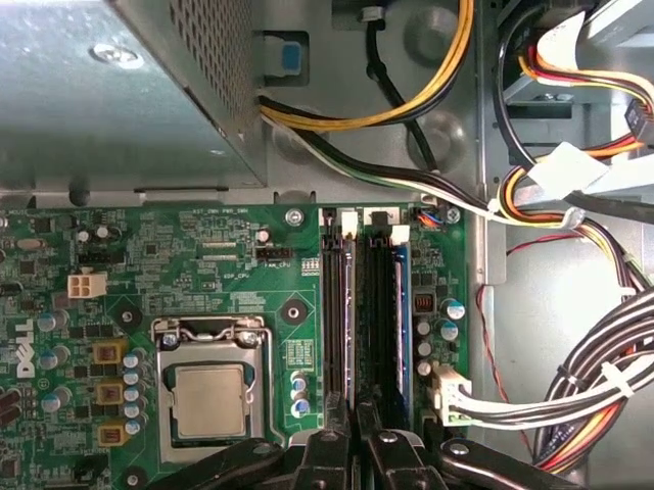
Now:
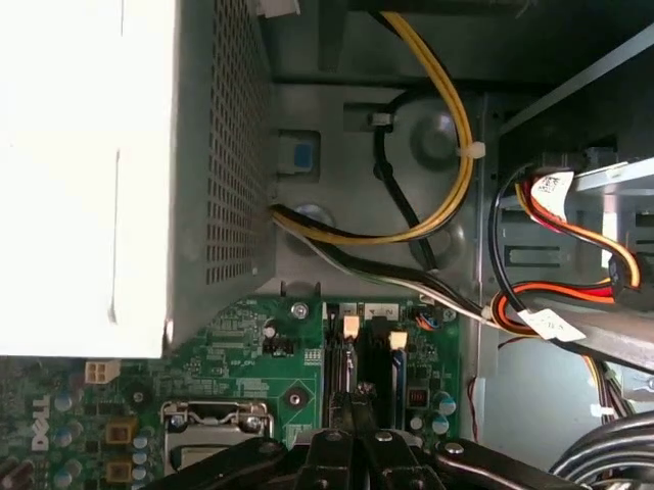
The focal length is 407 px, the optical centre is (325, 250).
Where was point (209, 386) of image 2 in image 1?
[202, 302]
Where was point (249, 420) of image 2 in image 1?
[246, 335]
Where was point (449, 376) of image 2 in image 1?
[456, 281]
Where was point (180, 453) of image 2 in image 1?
[174, 373]
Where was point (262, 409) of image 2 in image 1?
[258, 323]
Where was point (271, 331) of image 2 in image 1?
[264, 235]
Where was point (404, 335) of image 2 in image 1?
[406, 229]
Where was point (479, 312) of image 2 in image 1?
[485, 207]
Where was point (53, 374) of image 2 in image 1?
[35, 295]
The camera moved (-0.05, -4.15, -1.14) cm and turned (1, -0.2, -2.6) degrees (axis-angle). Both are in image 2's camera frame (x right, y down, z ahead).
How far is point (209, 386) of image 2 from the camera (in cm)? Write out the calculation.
Match in image 1: (202, 302)
Lens distortion: small
Corrected for the turn = (202, 302) rotated by (-1, 0.2, 2.6) degrees = (201, 304)
Shift in y = 304 - 386 = -82 px
Pixels from centre = 304 - 250 = 54 px
Depth = (focal length * move down - pixels from centre * move ahead) / shift = (407 * (-4.15) - 54 * (-1.14)) / (-82) = (-1689.05 - (-61.56)) / (-82) = -1627.49 / (-82) = 19.8 cm
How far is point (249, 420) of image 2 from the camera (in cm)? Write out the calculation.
Match in image 1: (246, 335)
Lens distortion: small
Corrected for the turn = (246, 335) rotated by (-1, 0.2, 2.6) degrees = (243, 339)
Shift in y = 339 - 420 = -81 px
Pixels from centre = 339 - 250 = 89 px
Depth = (focal length * move down - pixels from centre * move ahead) / shift = (407 * (-4.15) - 89 * (-1.14)) / (-81) = (-1689.05 - (-101.46)) / (-81) = -1587.59 / (-81) = 19.6 cm
